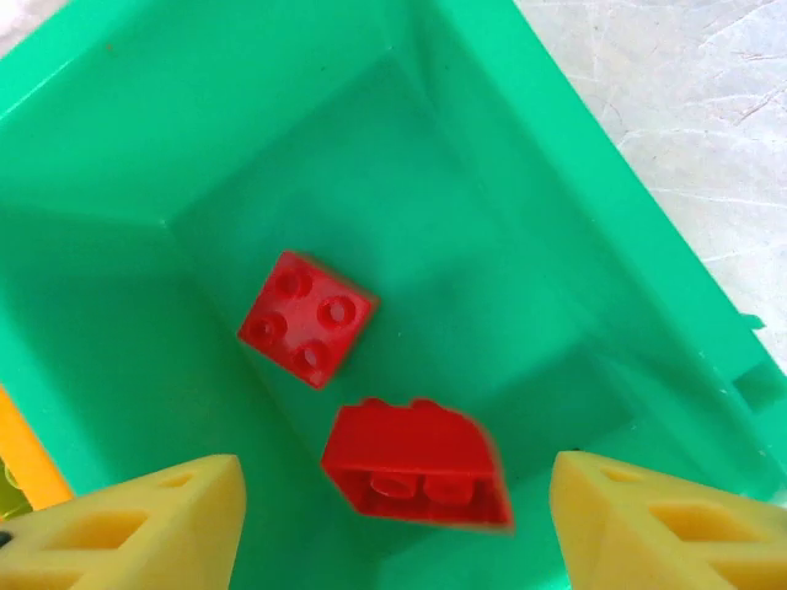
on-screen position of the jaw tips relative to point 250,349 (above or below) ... below
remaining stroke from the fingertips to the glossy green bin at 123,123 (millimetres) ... 48
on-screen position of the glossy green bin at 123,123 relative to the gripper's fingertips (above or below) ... above
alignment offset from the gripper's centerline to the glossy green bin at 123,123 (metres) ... left: 0.062; up: 0.060
